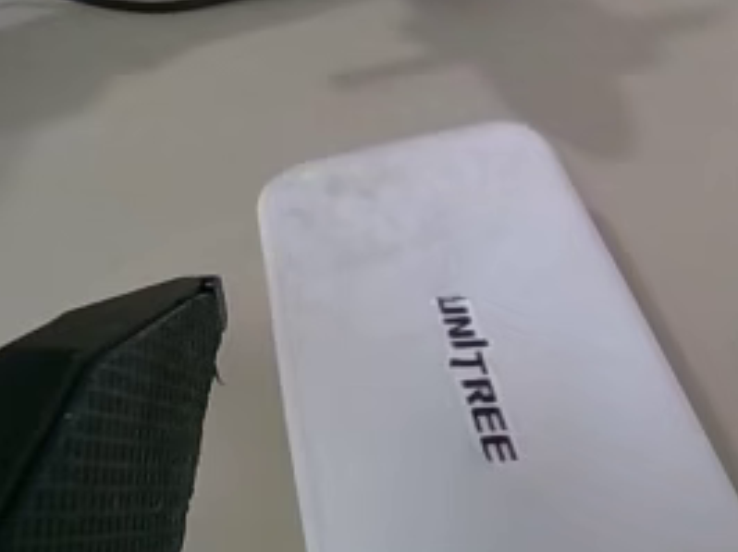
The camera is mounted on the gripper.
What depth would a depth sensor at the camera report for pixel <728, 115> in mm? A rough figure will do. Answer: 368 mm
farther from camera: pixel <56, 59> or pixel <464, 361>? Answer: pixel <56, 59>
Which one's further back, pixel <289, 306> or pixel <109, 117>? Answer: pixel <109, 117>
I want to know how far pixel <173, 65> is from the camera. (Unit: mm) A rough figure will do. Answer: 451 mm
Determine whether pixel <273, 217> is positioned at a distance of less than 500 mm from the camera. Write 1 for yes and 0 for no. Answer: 1
